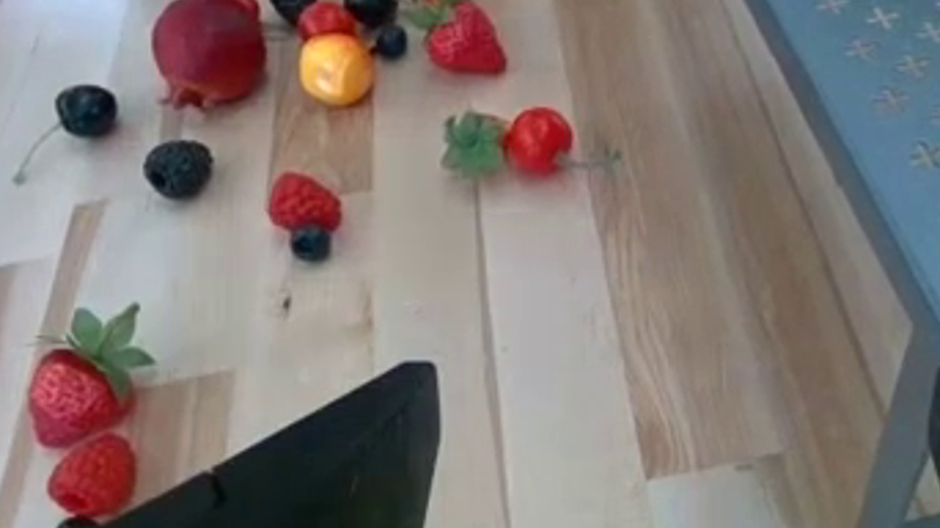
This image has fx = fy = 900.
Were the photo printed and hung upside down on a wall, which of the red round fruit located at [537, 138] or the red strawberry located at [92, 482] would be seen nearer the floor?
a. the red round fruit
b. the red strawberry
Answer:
a.
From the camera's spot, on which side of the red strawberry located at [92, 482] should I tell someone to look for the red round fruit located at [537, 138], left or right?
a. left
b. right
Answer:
b.
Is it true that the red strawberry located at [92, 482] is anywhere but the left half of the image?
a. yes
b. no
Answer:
b.
